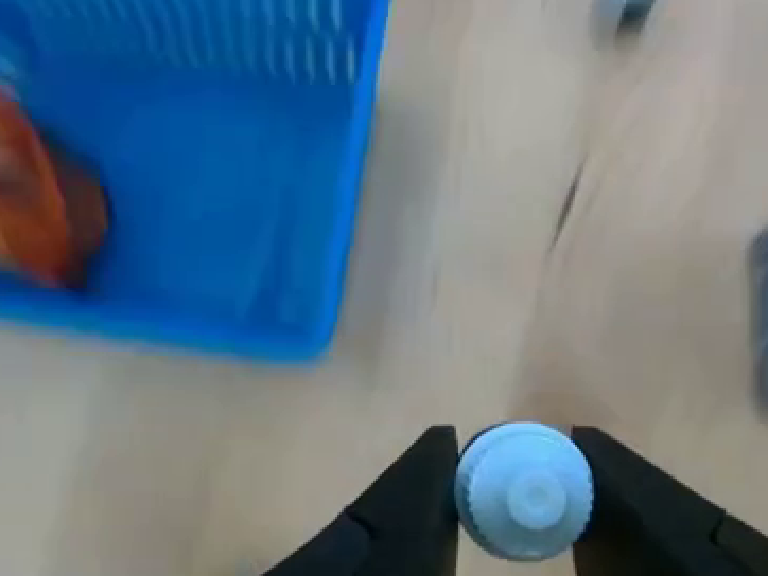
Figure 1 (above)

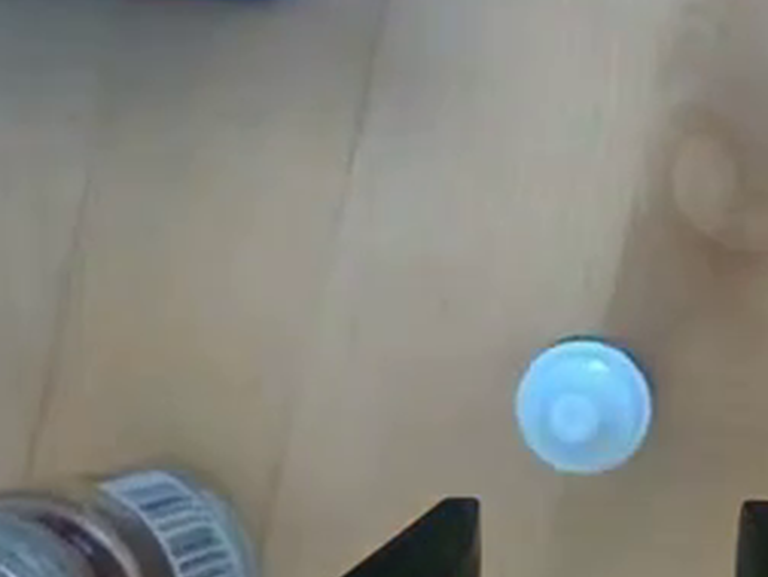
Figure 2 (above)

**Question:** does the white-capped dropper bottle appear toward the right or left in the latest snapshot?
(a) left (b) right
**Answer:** (b) right

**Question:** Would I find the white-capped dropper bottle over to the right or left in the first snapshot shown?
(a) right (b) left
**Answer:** (a) right

